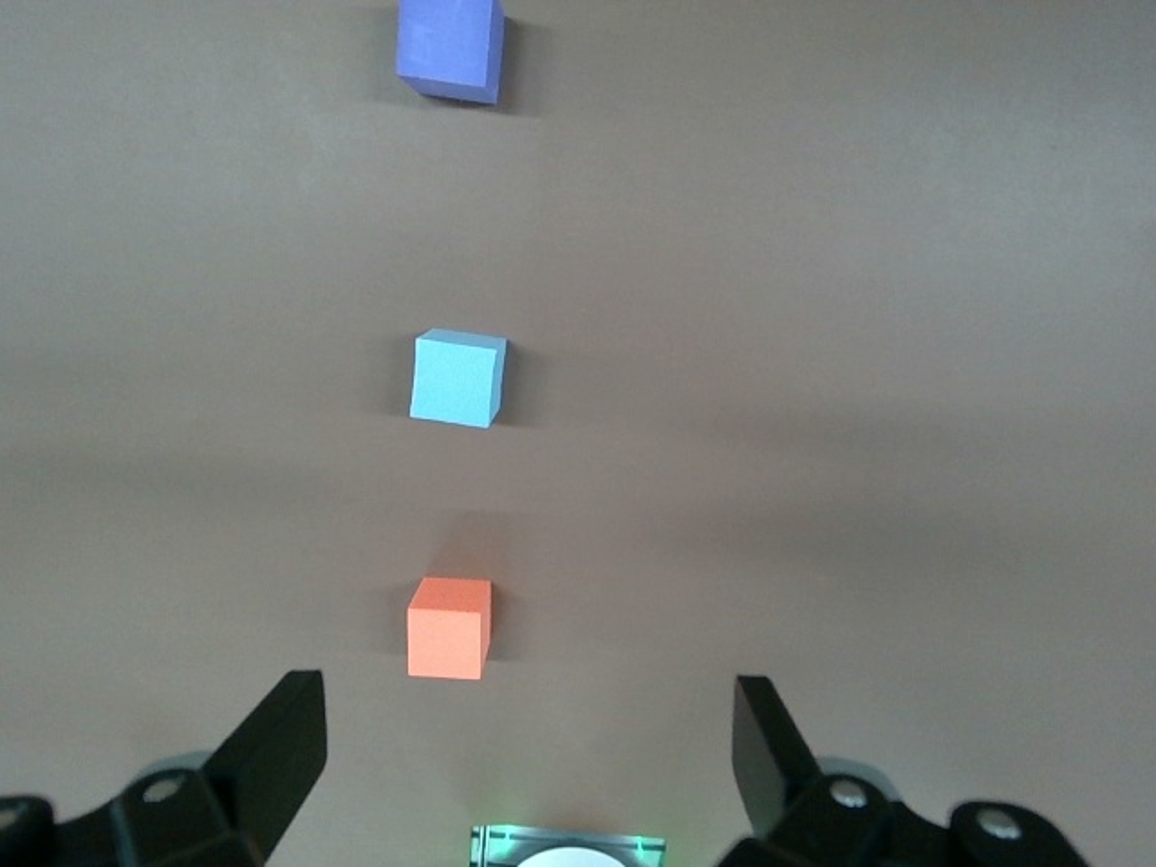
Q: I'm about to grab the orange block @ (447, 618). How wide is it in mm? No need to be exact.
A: 68 mm
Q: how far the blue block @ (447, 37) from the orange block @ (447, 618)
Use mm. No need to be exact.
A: 425 mm
